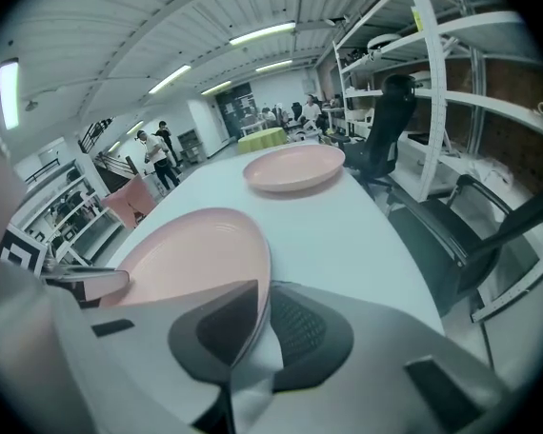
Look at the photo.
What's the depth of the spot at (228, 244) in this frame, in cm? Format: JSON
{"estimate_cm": 15.8}

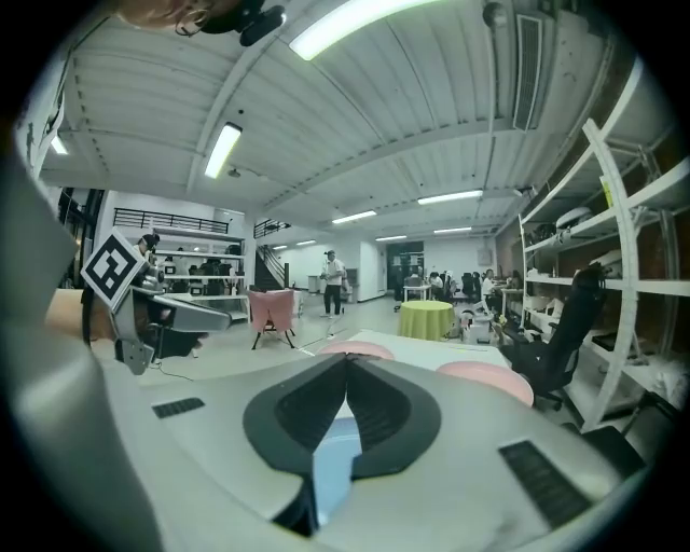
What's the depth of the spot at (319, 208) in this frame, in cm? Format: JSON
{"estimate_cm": 428.0}

